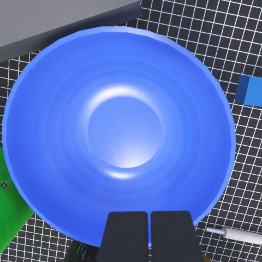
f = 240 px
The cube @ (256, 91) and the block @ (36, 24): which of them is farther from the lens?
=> the cube
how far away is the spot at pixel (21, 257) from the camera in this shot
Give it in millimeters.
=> 251 mm
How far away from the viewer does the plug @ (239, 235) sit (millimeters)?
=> 215 mm
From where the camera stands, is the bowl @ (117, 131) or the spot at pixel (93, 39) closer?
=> the spot at pixel (93, 39)
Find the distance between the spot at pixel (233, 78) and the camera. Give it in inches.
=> 7.4 in
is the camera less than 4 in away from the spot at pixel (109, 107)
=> no
